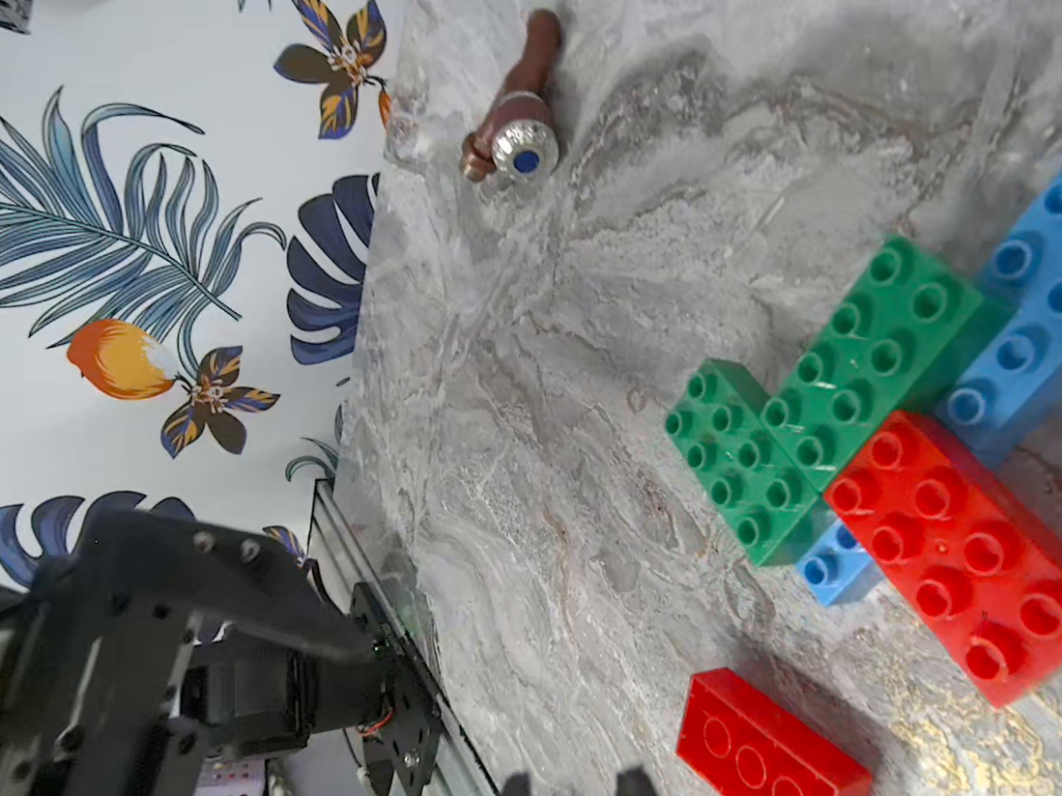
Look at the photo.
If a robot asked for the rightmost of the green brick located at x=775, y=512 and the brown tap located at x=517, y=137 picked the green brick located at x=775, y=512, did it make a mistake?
No

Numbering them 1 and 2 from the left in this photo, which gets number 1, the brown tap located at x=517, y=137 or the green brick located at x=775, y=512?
The brown tap

